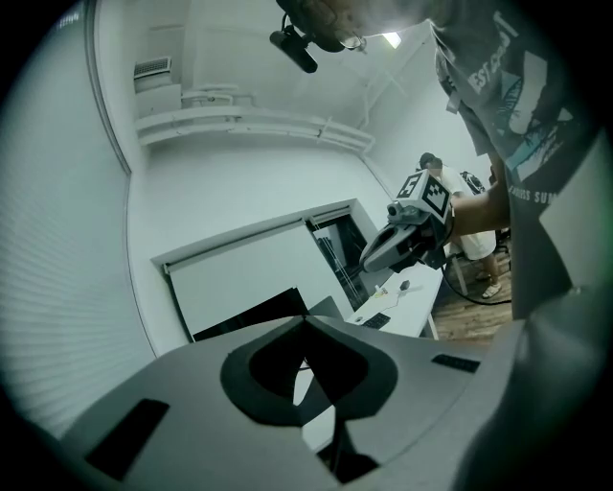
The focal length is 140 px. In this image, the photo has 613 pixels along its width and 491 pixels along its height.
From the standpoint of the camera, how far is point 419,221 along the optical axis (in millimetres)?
182

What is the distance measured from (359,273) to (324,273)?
0.331 metres

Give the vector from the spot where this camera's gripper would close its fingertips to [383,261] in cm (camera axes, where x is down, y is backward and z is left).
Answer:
(-3.1, -9.0, -11.1)

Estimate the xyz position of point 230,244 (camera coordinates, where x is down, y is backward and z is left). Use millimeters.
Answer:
(-18, -1118, 612)

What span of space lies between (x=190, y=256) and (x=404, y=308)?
154.2cm

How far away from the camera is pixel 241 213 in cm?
110.8

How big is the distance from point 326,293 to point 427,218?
1224 millimetres

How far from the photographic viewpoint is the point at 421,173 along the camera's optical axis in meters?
0.184

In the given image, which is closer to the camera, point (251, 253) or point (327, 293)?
point (251, 253)

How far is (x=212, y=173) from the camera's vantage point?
3.717 ft

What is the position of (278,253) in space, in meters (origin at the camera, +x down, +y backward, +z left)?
(0.066, -1.255, 0.230)

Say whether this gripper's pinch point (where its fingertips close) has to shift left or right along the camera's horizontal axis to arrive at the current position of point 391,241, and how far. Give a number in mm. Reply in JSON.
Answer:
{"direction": "right", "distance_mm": 126}

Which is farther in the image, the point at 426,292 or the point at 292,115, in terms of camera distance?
the point at 292,115

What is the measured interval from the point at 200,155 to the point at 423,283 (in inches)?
89.52

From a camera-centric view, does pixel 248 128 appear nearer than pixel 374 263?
No

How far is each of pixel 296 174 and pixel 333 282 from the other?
1.262 metres

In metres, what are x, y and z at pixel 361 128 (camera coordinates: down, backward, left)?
(-2.277, -2.218, -1.099)

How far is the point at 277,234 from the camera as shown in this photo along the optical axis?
1328mm

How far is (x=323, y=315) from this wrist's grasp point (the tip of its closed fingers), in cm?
98.8

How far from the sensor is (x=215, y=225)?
0.979 metres

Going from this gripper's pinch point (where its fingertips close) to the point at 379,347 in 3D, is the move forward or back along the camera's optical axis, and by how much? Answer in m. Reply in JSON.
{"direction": "back", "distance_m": 0.051}

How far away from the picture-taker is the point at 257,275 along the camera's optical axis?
1113 mm

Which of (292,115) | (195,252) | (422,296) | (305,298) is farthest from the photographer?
(292,115)

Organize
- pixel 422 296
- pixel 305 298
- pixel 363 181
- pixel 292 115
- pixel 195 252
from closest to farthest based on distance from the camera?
pixel 422 296, pixel 195 252, pixel 305 298, pixel 292 115, pixel 363 181

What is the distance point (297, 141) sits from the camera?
1.882m

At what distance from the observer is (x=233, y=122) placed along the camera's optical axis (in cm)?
109.7

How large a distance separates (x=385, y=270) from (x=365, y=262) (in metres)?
1.405
